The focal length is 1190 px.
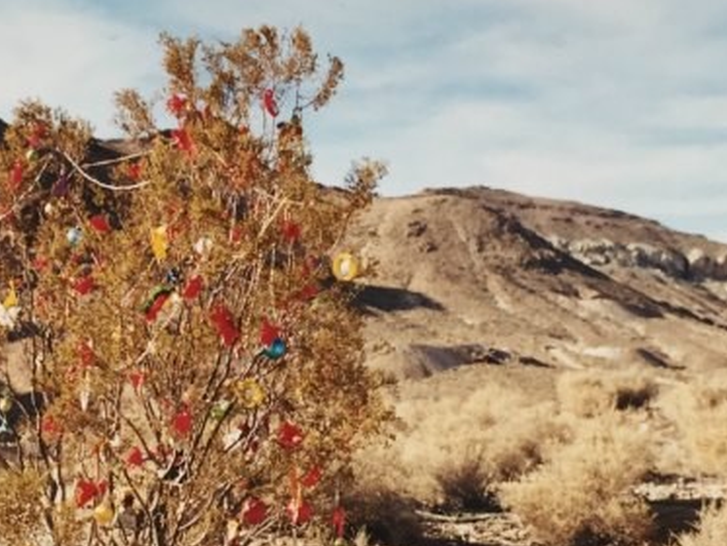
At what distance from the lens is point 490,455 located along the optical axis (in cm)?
1918

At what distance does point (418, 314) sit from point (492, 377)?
69.3ft

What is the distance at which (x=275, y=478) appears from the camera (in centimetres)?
731

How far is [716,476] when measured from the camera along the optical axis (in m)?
19.9

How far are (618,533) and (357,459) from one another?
3.47 m

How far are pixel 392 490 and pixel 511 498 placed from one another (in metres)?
1.53

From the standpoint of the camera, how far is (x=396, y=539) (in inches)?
565

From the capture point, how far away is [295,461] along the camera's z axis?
724 cm

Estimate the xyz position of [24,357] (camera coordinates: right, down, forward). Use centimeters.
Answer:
(-218, 55, 765)

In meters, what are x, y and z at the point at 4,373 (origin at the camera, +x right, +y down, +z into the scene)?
(-2.32, 0.65, 7.69)

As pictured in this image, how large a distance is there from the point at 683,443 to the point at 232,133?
1875 centimetres

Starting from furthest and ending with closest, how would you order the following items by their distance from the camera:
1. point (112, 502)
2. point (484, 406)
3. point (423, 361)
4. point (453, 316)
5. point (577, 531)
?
point (453, 316) → point (423, 361) → point (484, 406) → point (577, 531) → point (112, 502)

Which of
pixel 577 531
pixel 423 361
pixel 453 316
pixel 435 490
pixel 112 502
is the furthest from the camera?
pixel 453 316

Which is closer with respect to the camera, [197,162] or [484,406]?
[197,162]

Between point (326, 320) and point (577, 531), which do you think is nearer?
point (326, 320)

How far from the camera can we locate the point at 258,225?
272 inches

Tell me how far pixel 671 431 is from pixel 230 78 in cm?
2244

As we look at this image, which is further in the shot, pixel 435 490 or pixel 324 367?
pixel 435 490

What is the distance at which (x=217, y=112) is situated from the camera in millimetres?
7124

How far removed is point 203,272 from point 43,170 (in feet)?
5.47

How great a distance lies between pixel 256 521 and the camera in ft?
23.5

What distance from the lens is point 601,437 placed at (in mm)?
17423

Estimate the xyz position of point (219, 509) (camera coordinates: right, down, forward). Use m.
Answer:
(-0.88, 1.44, 7.21)
